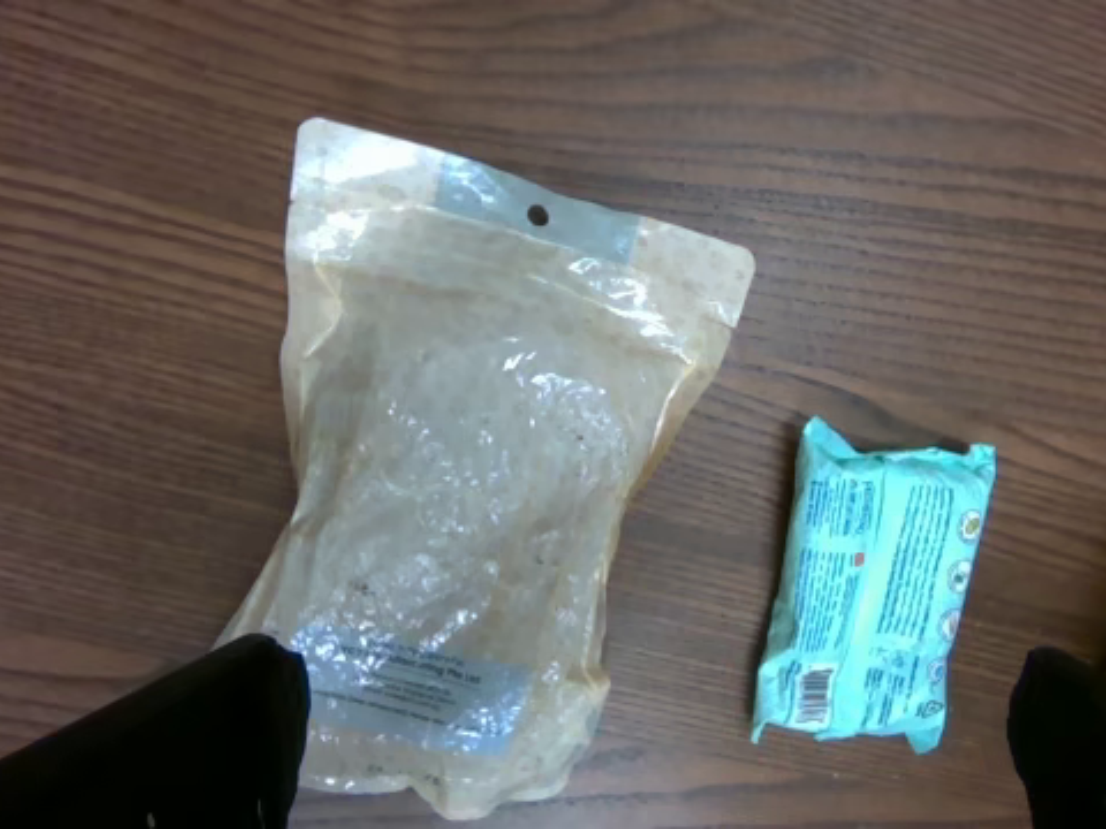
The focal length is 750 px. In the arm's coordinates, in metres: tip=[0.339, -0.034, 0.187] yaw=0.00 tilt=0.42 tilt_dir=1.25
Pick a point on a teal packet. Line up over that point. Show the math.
Teal packet: at (890, 505)
Going straight down, the gripper lands at: (578, 489)
Error right in the image: about 0.115 m
Error up in the image: about -0.007 m
Image right, in the arm's axes = (cos(yaw), sin(yaw)) = (cos(0.00), sin(0.00)) = (1.000, 0.000)
Image up, in the arm's axes = (-sin(yaw), cos(yaw)) = (0.000, 1.000)
Move = error right * image right + error up * image up = 0.115 * (1.000, 0.000) + (-0.007) * (0.000, 1.000) = (0.115, -0.007) m
Goal = tip + move = (0.339, -0.034) + (0.115, -0.007) = (0.454, -0.041) m
Distance to move = sqrt(0.115^2 + (-0.007)^2) = 0.115 m
Already lined up (within 0.02 m)? 0.115 >= 0.02, so no
